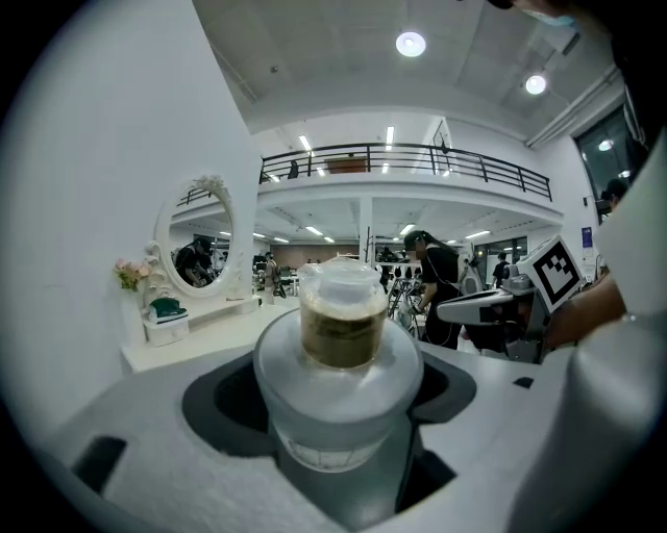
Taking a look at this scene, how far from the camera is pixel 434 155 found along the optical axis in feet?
8.509

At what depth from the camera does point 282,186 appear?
313.3 cm

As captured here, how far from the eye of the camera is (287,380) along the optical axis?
65 millimetres

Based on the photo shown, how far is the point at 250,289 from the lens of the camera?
3.946 feet

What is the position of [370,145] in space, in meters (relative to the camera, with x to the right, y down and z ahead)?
(0.809, -2.622, 2.893)

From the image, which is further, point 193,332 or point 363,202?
point 363,202

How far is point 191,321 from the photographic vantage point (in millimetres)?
571

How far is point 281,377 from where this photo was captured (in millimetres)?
66

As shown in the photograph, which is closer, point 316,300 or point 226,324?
point 316,300

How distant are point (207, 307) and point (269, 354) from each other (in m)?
0.936

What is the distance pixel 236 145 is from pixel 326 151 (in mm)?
2995

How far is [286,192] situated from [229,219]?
2584 millimetres

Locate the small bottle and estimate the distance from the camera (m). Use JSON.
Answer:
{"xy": [340, 359], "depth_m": 0.073}

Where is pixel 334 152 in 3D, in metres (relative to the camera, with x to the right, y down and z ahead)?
(0.016, -2.609, 3.176)

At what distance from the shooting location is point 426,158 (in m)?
2.668

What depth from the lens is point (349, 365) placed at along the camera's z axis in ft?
0.239

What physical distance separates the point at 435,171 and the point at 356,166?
164.2cm

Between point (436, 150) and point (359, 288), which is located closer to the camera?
point (359, 288)
